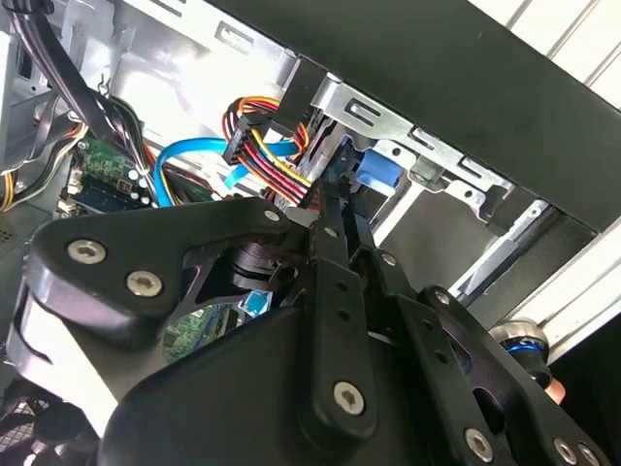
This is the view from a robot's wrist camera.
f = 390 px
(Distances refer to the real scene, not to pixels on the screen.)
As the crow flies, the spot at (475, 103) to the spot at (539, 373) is 36.5 cm.
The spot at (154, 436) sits 5.2 cm from the camera.
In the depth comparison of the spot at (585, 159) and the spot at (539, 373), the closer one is the spot at (585, 159).
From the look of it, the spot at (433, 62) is 11.6 cm from the camera.
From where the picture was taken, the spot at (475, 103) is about 12.2 cm away.
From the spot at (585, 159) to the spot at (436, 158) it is 5.0 cm.
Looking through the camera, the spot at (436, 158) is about 13.8 cm away.
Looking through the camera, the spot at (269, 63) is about 12.2 cm away.
